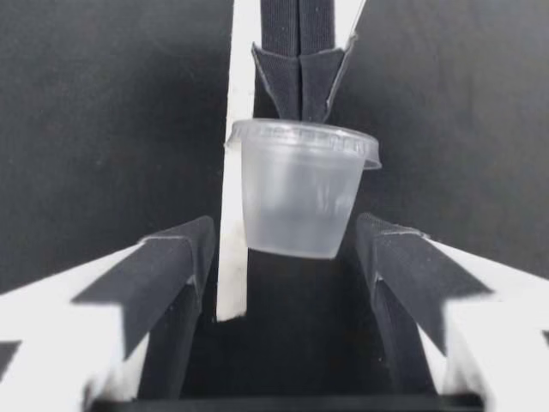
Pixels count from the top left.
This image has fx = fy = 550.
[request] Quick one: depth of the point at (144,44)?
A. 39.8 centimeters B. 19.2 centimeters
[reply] B. 19.2 centimeters
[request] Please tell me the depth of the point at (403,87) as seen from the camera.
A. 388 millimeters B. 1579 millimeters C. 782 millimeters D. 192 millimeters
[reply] D. 192 millimeters
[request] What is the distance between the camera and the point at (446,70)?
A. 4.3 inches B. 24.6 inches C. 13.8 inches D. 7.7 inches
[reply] D. 7.7 inches
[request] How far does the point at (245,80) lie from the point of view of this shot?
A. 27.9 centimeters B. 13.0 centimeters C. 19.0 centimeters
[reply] C. 19.0 centimeters
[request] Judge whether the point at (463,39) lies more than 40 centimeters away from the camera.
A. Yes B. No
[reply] B. No
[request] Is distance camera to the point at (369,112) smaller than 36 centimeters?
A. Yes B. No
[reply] A. Yes
